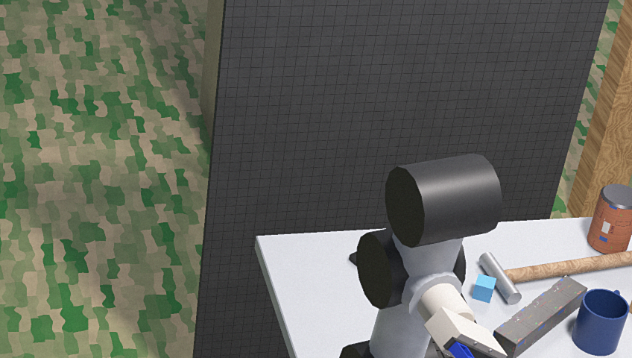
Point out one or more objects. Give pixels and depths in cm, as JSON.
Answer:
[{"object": "box", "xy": [539, 316], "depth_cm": 217.2}, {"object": "hammer", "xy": [547, 271], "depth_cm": 229.9}]

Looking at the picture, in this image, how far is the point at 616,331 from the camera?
2142 millimetres

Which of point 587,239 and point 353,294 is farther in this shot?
point 587,239

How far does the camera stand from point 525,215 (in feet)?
9.550

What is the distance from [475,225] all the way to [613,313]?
2.061 feet

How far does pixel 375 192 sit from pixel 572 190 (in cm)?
112.4

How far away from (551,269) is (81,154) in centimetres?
176.6

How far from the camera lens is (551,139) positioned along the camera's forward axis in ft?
9.194

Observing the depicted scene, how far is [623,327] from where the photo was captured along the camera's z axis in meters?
2.154

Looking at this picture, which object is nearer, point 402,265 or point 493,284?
point 402,265

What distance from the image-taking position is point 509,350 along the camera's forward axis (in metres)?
2.125

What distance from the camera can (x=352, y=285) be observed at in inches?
88.15

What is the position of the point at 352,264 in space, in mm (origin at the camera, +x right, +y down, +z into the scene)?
(61, 145, 2284)

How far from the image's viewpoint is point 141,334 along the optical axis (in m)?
3.144

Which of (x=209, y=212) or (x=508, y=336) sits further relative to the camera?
(x=209, y=212)

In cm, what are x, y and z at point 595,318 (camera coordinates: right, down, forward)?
(44.3, 22.0, 212.8)

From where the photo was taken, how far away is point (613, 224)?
2350 mm

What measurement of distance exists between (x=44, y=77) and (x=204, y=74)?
0.507m
